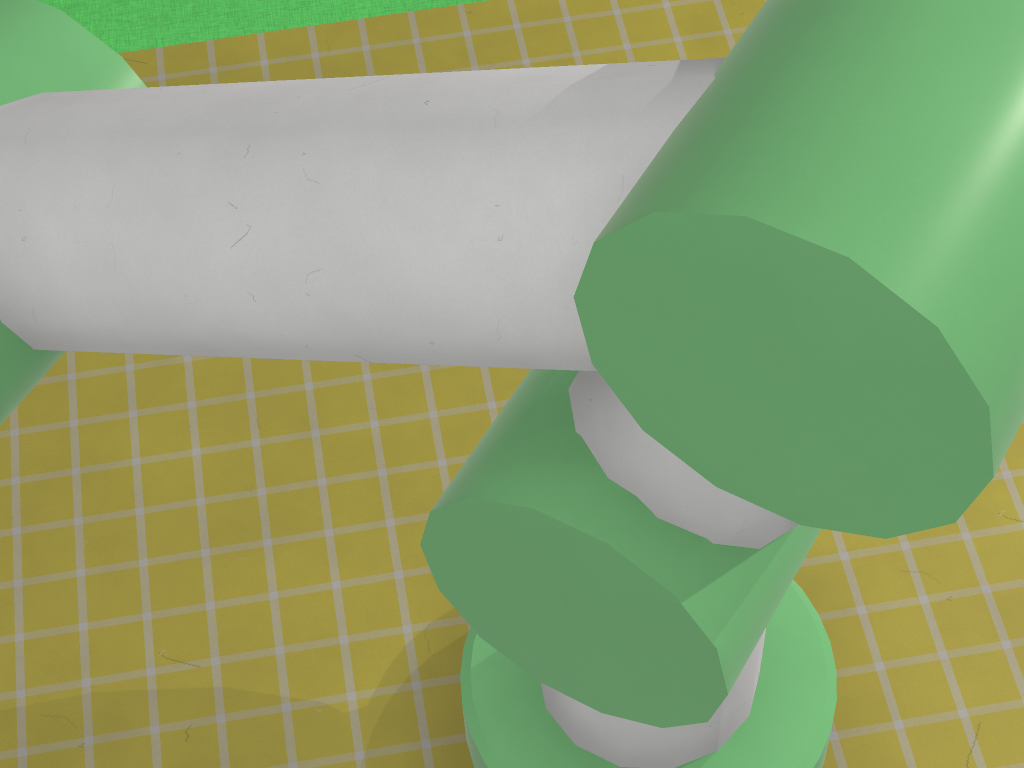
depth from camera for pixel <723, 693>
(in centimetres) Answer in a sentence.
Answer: Pixel <723, 693> appears at a camera distance of 58.2 centimetres.
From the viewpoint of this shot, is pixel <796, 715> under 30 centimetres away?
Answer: No
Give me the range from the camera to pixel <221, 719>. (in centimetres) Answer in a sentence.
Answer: Pixel <221, 719> lies at roughly 76.0 centimetres from the camera.
